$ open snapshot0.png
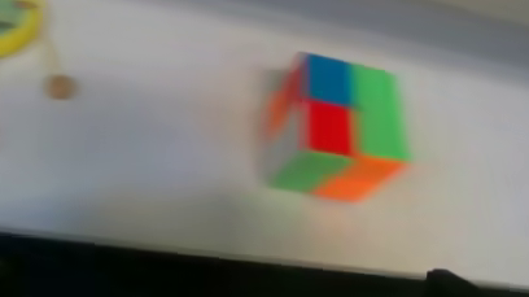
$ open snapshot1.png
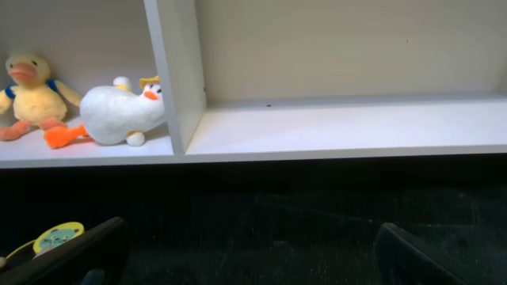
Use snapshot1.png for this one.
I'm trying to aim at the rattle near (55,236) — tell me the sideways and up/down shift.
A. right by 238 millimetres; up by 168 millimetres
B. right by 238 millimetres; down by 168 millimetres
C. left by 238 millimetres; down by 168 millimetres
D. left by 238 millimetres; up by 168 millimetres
C
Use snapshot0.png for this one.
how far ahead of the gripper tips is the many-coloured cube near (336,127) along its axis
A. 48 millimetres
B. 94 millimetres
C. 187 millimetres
B
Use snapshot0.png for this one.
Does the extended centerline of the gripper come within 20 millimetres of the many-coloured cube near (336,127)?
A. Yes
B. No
B
